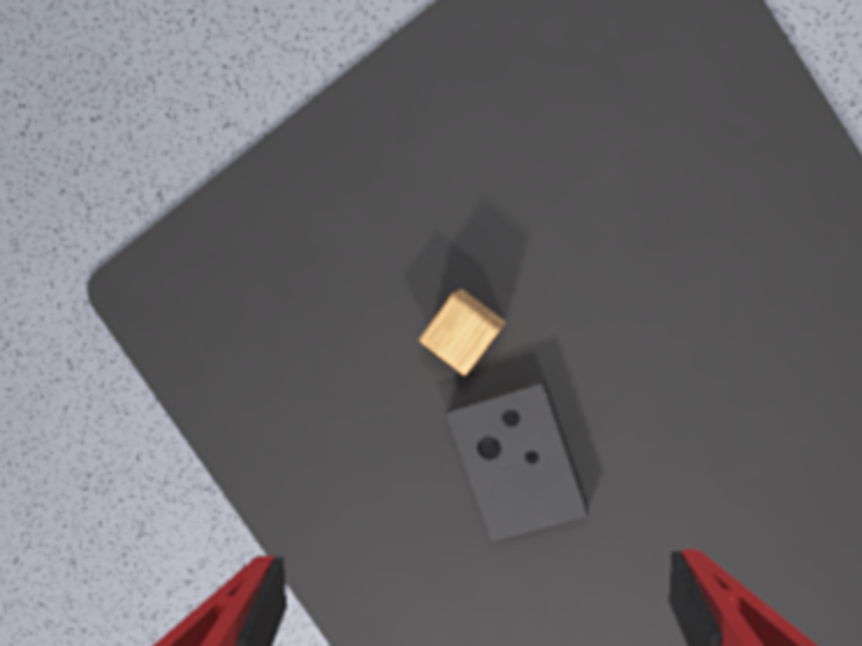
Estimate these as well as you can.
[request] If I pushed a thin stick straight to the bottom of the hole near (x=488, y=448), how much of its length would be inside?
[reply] 0.7 centimetres
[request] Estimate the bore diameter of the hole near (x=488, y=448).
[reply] 1.2 centimetres
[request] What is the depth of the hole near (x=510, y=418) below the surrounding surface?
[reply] 0.5 centimetres
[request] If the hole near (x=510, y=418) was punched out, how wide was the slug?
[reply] 0.9 centimetres
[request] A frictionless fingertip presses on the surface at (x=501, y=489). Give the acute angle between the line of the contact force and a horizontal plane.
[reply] 90 deg
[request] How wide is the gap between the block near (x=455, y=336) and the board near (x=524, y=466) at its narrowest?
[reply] 1.7 centimetres
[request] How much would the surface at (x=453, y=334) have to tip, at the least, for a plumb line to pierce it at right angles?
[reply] 0 deg
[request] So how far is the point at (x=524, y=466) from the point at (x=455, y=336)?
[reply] 7.5 centimetres
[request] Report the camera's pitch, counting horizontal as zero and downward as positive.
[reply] 75 deg
